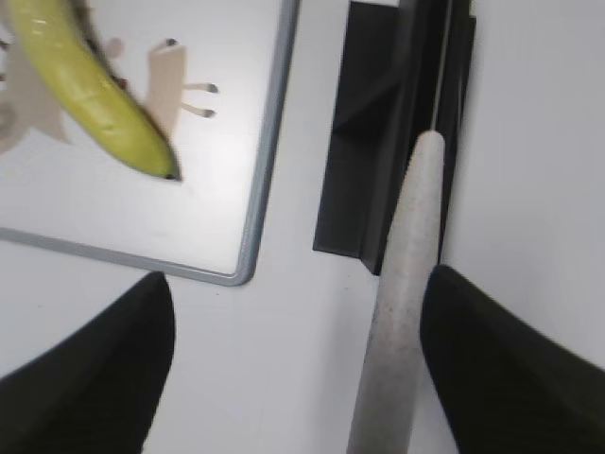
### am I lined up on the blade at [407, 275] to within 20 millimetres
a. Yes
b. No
b. No

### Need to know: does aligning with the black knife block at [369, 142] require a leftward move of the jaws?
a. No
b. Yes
a. No

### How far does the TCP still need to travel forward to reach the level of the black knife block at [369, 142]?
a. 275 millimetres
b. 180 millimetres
b. 180 millimetres

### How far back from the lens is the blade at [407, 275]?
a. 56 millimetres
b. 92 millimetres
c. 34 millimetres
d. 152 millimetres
d. 152 millimetres

